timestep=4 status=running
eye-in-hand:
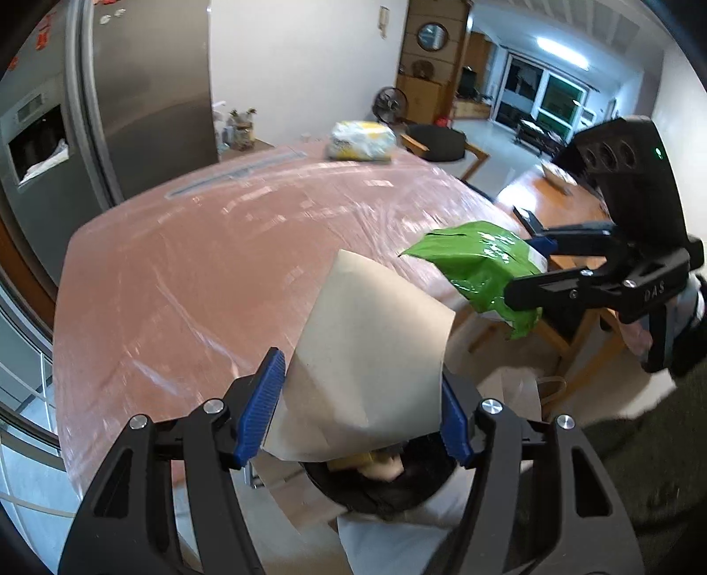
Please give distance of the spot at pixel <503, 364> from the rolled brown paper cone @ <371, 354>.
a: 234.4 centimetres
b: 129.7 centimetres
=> b
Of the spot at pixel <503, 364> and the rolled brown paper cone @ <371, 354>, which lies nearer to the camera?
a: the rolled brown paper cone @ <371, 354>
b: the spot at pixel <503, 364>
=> a
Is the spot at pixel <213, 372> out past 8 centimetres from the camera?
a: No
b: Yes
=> b
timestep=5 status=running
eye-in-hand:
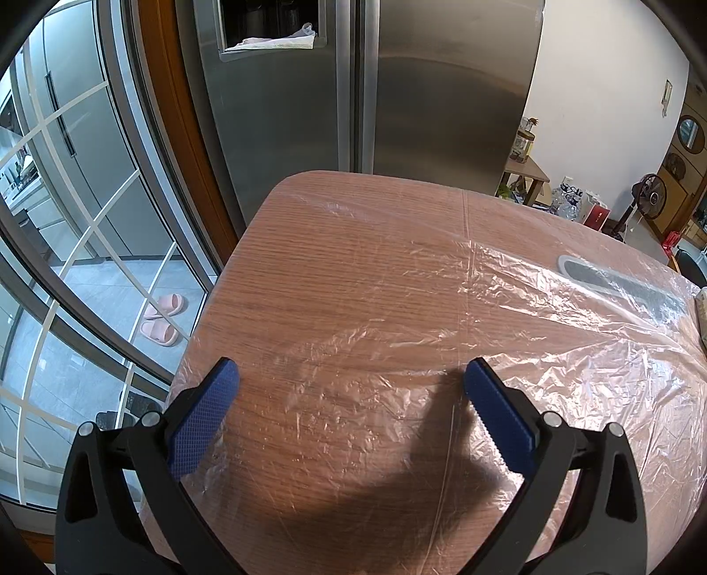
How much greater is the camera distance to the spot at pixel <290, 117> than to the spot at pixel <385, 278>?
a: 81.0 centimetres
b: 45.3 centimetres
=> b
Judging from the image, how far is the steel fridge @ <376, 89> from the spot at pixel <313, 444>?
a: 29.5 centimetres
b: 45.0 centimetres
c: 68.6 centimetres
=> c
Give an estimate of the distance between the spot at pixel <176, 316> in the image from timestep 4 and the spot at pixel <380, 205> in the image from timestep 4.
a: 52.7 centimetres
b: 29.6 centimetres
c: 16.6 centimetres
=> b
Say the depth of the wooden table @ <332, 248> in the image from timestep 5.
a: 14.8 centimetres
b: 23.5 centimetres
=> a
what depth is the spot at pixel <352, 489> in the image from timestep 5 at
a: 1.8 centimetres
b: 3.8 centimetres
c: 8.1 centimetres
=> c
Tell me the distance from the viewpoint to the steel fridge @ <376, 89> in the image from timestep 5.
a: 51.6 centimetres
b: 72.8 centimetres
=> a
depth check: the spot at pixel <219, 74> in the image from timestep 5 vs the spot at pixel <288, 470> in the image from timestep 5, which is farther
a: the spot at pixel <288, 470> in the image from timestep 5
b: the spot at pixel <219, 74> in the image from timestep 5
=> b
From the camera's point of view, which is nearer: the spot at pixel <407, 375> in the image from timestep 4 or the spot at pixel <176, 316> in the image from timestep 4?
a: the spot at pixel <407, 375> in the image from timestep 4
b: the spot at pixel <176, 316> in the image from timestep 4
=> a
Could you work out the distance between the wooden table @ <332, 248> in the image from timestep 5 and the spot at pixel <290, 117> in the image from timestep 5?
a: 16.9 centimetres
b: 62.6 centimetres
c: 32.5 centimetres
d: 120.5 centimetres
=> b
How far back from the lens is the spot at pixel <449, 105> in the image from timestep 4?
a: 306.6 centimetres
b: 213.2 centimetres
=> a
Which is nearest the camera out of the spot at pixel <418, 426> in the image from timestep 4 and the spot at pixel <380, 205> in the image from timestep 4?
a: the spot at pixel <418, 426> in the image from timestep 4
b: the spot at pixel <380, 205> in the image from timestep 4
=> a
